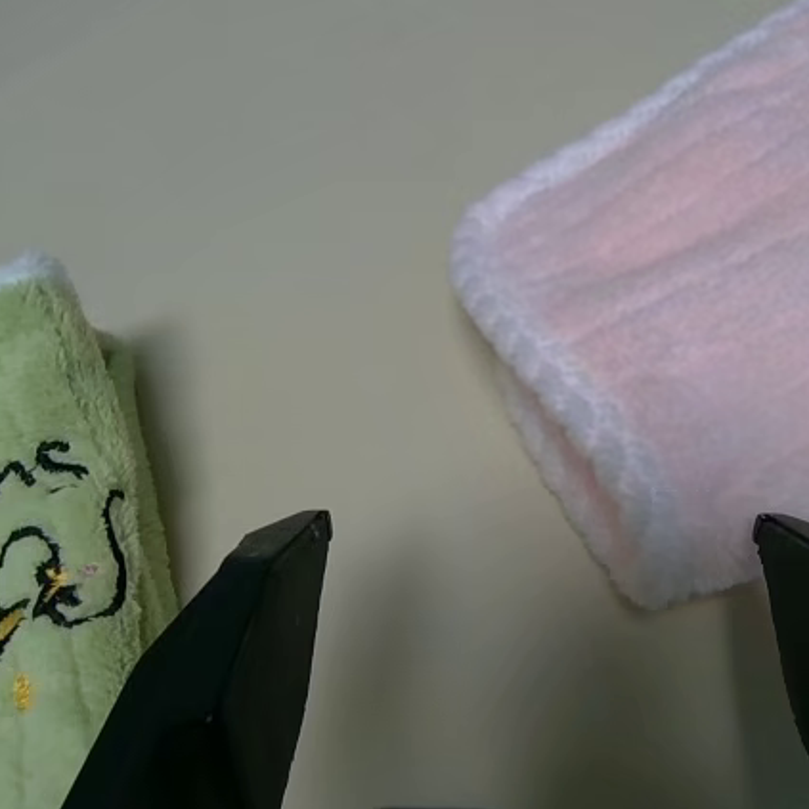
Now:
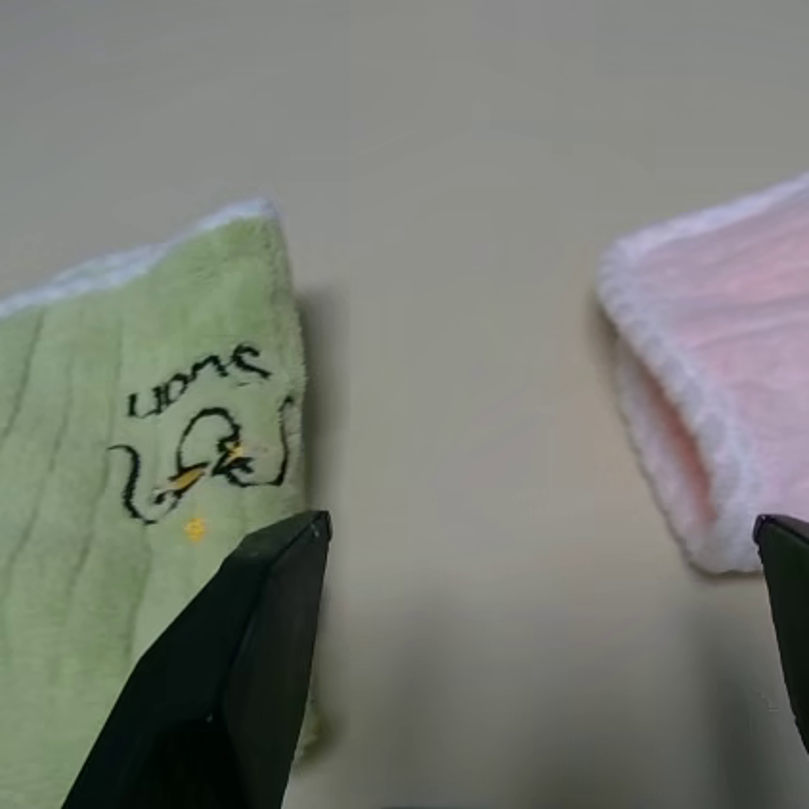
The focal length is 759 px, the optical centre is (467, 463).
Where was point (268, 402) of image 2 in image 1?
[88, 507]
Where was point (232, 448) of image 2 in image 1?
[53, 576]
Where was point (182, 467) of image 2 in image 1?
[1, 610]
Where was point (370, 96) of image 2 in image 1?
[172, 79]
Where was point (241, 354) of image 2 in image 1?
[48, 452]
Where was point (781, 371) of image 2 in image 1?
[677, 355]
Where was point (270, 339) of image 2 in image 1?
[78, 426]
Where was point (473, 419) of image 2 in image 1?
[347, 458]
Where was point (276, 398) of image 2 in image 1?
[96, 500]
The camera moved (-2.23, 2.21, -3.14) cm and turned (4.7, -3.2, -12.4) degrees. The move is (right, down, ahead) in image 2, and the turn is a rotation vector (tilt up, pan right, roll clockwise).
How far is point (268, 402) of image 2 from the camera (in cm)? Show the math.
Same point in image 1: (88, 507)
Lens distortion: small
With the camera's turn undone = (88, 507) rotated by (-4.7, 3.2, 12.4) degrees = (131, 491)
Disparity in x = 131 − 268 = -137 px
Pixels from centre = 131 − 467 = -336 px
Depth = (focal length × move right − pixels from centre × move ahead) ÷ disparity = (759 × (-2.23) − (-336) × (-3.14)) ÷ (-137) = (-1692.57 − 1055.04) ÷ (-137) = -2747.61 ÷ (-137) = 20.1 cm
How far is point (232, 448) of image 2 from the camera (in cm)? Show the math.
Same point in image 1: (53, 576)
Lens distortion: small
With the camera's turn undone = (53, 576) rotated by (-4.7, 3.2, 12.4) degrees = (81, 550)
Disparity in x = 81 − 232 = -151 px
Pixels from centre = 81 − 467 = -386 px
Depth = (focal length × move right − pixels from centre × move ahead) ÷ disparity = (759 × (-2.23) − (-386) × (-3.14)) ÷ (-151) = (-1692.57 − 1212.04) ÷ (-151) = -2904.61 ÷ (-151) = 19.2 cm
